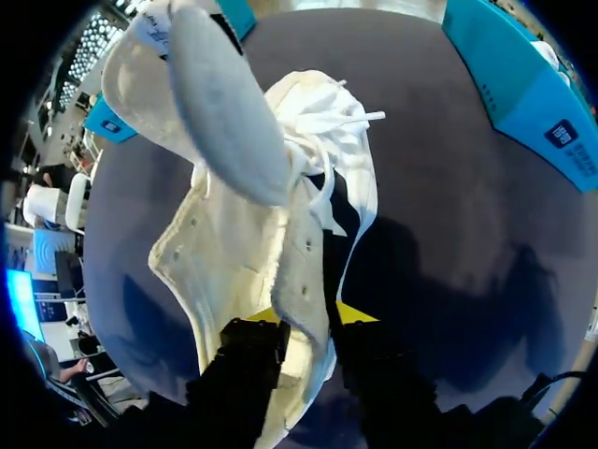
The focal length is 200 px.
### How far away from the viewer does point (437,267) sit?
0.147 m

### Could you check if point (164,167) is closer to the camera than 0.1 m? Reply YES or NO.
NO

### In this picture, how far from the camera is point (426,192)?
0.156 m

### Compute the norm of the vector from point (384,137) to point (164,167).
0.293 m

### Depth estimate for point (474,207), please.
0.144 m

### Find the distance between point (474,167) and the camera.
0.146 m

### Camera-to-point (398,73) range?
0.170 m

